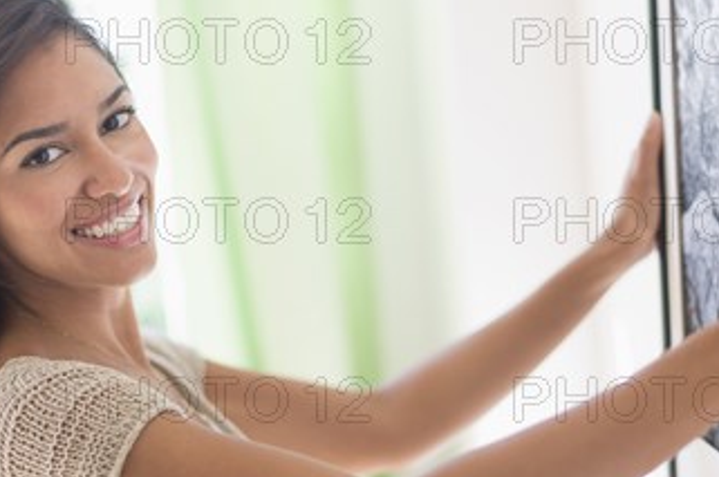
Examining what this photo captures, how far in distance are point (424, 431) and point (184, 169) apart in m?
0.70

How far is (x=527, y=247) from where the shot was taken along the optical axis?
2.06 m

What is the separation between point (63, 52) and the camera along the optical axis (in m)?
1.44

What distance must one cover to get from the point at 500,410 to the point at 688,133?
0.80 metres

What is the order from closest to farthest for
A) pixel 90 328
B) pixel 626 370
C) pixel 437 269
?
pixel 90 328, pixel 626 370, pixel 437 269

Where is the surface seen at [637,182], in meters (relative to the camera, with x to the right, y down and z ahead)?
(0.26, -0.05, 1.51)

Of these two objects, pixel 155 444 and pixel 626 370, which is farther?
pixel 626 370

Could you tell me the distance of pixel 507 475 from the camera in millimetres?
1109

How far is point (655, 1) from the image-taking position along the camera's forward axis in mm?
1443

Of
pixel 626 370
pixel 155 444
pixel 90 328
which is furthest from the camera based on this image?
pixel 626 370

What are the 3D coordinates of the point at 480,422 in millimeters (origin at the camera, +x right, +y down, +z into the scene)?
(160, 243, 2086)

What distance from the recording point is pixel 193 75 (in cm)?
230

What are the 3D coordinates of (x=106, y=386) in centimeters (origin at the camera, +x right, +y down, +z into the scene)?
(-21, 12, 130)

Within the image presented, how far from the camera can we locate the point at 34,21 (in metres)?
1.44

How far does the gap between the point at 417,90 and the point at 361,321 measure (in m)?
0.35

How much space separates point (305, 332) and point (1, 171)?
956 millimetres

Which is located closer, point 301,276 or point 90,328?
point 90,328

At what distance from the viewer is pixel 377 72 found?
232 centimetres

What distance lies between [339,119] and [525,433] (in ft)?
4.16

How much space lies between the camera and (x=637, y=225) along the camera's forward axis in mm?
1513

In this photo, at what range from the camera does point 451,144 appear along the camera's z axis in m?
2.06

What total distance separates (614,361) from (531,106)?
13.9 inches

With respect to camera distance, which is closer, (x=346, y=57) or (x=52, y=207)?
(x=52, y=207)
